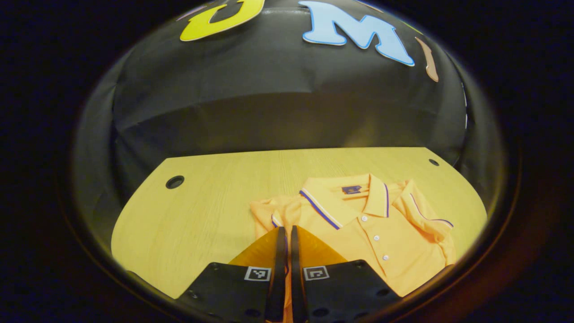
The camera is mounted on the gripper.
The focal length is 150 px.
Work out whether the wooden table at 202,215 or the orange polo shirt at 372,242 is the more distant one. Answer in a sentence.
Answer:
From the camera's viewpoint, the farther of the wooden table at 202,215 and the orange polo shirt at 372,242 is the wooden table.
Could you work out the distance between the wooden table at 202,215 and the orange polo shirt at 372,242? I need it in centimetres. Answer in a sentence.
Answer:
The actual distance between the wooden table at 202,215 and the orange polo shirt at 372,242 is close to 26.4 centimetres.
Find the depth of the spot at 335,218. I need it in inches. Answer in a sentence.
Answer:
From the viewpoint of this photo, the spot at 335,218 is 7.0 inches away.
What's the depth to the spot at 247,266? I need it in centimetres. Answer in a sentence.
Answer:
The range from the camera to the spot at 247,266 is 6.7 centimetres.
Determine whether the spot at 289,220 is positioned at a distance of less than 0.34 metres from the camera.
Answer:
Yes.
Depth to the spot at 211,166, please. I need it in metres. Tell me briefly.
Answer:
The depth of the spot at 211,166 is 0.336 metres.
